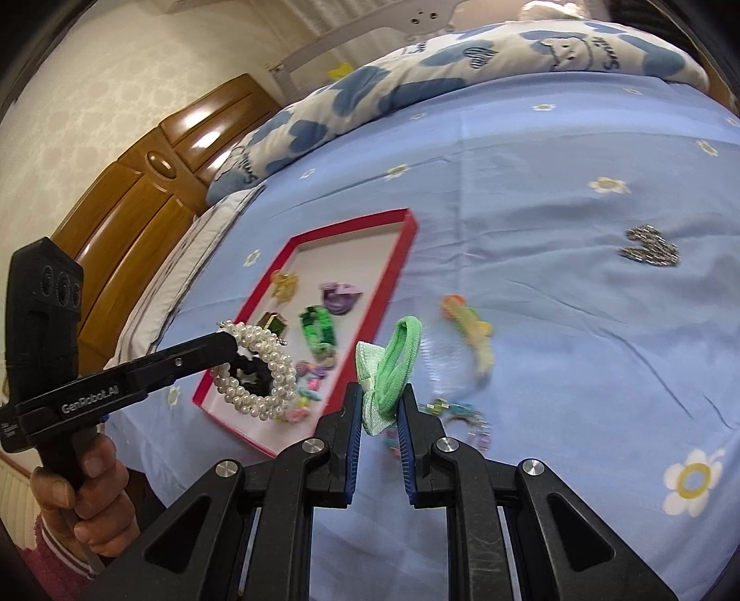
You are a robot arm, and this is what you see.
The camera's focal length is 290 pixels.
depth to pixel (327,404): 20.1 cm
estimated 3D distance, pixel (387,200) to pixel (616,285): 31.8 cm
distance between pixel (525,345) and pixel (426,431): 13.0 cm
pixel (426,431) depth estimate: 9.0 cm
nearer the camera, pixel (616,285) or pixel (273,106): Pixel (616,285)
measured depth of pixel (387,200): 39.0 cm
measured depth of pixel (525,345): 18.2 cm
